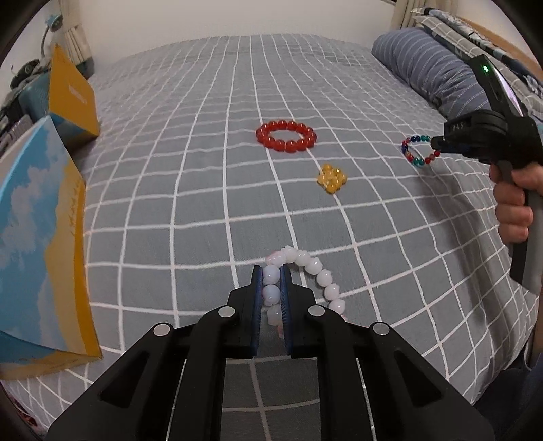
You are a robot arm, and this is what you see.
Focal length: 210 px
Query: At what distance from the camera does the point at (237, 45) appear?
Result: 61.1 centimetres
Query: Of the point at (336, 72) and the point at (424, 245), which lies nearer to the camera?
Result: the point at (424, 245)
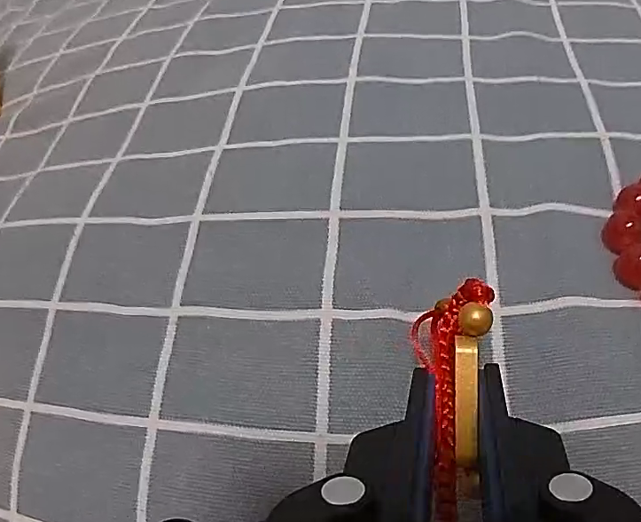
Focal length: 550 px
Query: At what distance from the camera does the point at (369, 260) appear?
Result: 16.7 centimetres
Query: Of the point at (105, 96) and the point at (311, 376), which lies nearer to the camera?
Result: the point at (311, 376)
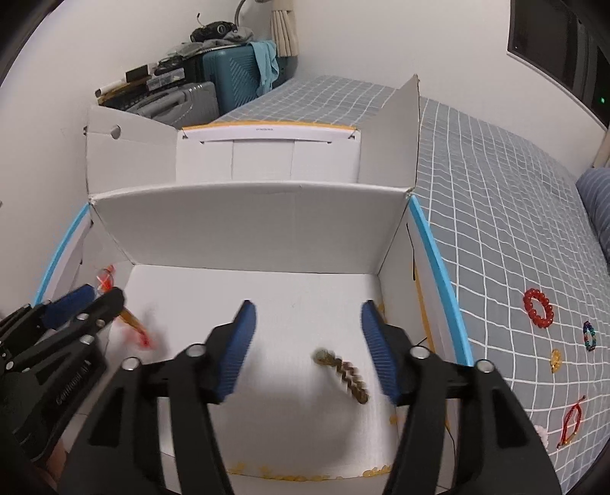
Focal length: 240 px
Query: At what distance from the camera does the point at (472, 194) appear?
Result: 41.8 centimetres
Query: Of the point at (372, 122) and the point at (410, 377), which lies nearer to the camera?
Result: the point at (410, 377)
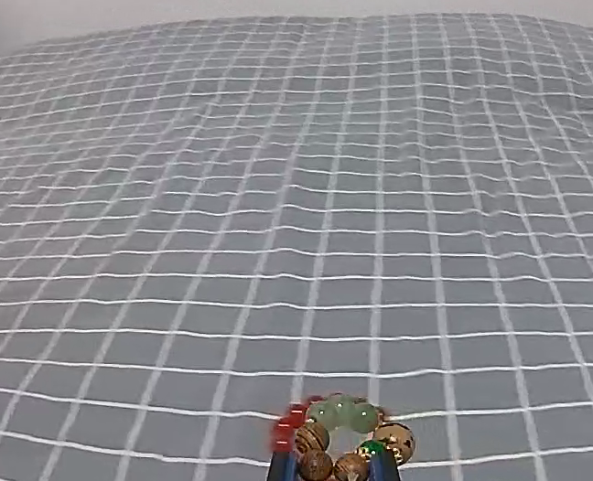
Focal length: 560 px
Query: At what distance from the camera does the point at (2, 57) appear?
Result: 109.0 centimetres
Query: Of the point at (525, 49) and the point at (323, 434), which lies nearer to the camera?
Result: the point at (323, 434)
